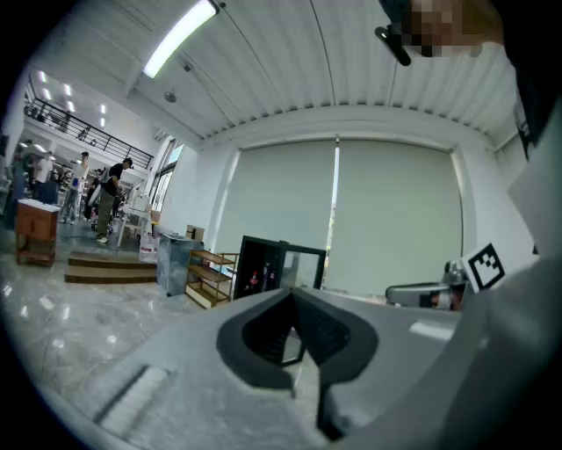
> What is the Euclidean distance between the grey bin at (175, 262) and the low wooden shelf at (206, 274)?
1.6 ft
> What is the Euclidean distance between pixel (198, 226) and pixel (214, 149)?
5.0 ft
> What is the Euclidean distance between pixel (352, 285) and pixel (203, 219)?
7.6 ft
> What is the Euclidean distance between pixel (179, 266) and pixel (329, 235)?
6.5 ft
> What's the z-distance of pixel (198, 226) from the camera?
6.4 ft
